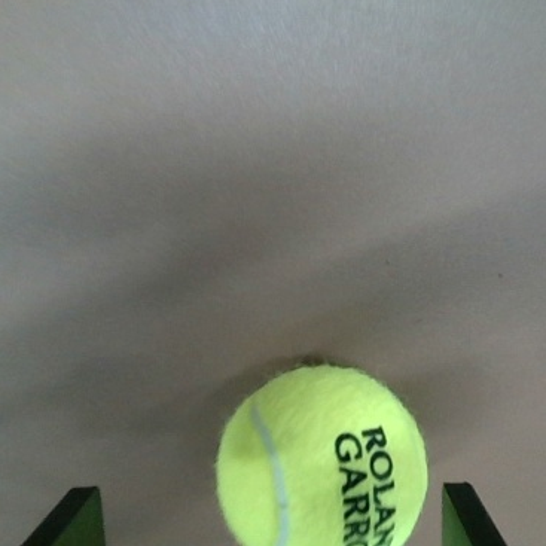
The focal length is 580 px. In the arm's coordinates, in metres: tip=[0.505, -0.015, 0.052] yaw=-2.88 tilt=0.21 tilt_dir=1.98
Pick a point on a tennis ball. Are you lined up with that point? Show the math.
Tennis ball: pixel (323, 455)
Going straight down, the gripper lands at: (274, 485)
Gap right in the picture ≈ 0.014 m
Gap up in the picture ≈ 0.008 m
Picture right, in the arm's axes = (cos(yaw), sin(yaw)) = (cos(-2.88), sin(-2.88)) = (-0.966, -0.259)
Picture up, in the arm's axes = (-sin(yaw), cos(yaw)) = (0.259, -0.966)
Move = gap right · picture right + gap up · picture up = 0.014 · (-0.966, -0.259) + 0.008 · (0.259, -0.966) = (-0.011, -0.011) m
Target = tip + move = (0.505, -0.015) + (-0.011, -0.011) = (0.494, -0.026) m
Distance to move = √((-0.011)² + (-0.011)²) = 0.016 m
Lined up (within 0.02 m)? 0.016 < 0.02, so yes
